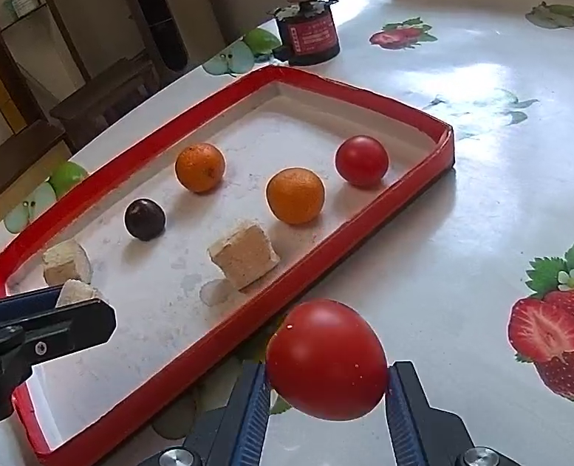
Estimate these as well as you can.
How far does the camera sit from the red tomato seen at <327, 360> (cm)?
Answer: 10.6 cm.
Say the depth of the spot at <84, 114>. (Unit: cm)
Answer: 143.3 cm.
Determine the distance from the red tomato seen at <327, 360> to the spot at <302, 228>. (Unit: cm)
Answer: 17.2 cm.
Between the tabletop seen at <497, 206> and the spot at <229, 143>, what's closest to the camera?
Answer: The tabletop seen at <497, 206>.
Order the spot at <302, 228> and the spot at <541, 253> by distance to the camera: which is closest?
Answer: The spot at <541, 253>.
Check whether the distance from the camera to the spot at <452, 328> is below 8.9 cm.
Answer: No.
